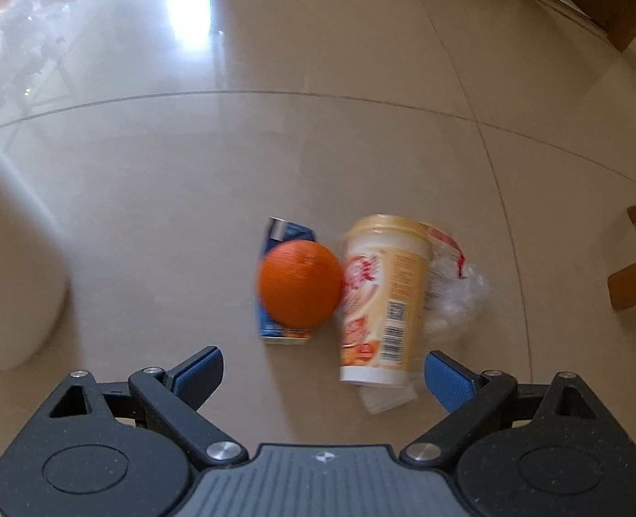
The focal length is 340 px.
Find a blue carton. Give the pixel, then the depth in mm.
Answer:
(286, 235), 306 mm

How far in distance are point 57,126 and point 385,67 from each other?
1.685ft

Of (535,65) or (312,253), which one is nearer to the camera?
(312,253)

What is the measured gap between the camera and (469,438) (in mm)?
59

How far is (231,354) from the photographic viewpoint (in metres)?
0.294

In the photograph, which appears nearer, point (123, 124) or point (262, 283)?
point (262, 283)

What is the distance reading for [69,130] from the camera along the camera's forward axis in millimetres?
359

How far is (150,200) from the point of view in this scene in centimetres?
33.6

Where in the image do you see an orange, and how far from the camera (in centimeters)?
[301,288], 25.9 centimeters

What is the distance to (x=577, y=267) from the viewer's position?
38.0cm

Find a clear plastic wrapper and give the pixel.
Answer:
[455,290]

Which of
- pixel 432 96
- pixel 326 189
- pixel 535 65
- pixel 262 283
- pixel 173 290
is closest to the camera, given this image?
pixel 262 283

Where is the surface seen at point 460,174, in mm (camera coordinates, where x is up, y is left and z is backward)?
(111, -183, -401)

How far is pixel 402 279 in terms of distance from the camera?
0.803 feet

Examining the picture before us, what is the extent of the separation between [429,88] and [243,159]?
0.316 metres

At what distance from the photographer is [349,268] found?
0.269 m

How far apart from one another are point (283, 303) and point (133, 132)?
1.020 feet

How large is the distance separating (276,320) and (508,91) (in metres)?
0.589

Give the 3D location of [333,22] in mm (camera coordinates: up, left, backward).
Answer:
(430, -24, -503)

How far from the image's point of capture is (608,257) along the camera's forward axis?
400 millimetres

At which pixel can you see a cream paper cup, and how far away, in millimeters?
(384, 299), 242 millimeters
